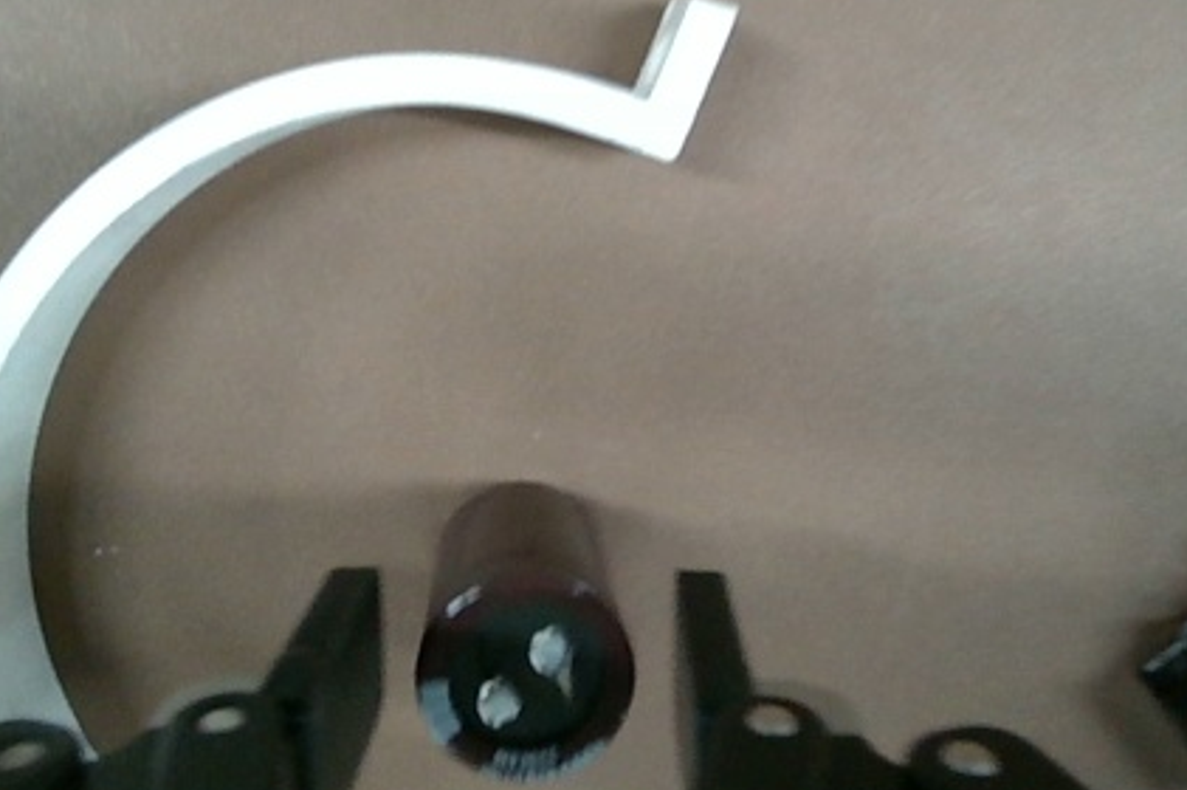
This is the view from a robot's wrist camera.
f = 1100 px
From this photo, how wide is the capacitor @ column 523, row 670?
26 millimeters
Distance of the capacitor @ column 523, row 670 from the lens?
142 millimeters
